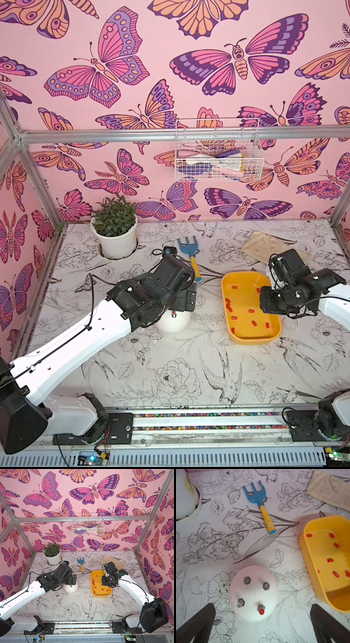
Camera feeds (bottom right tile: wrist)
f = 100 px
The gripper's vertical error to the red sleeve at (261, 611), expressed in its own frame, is 6.9 centimetres down.
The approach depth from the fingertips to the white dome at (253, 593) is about 7.2 centimetres.
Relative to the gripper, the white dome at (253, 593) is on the left.
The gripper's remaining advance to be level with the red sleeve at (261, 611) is 4.5 centimetres.
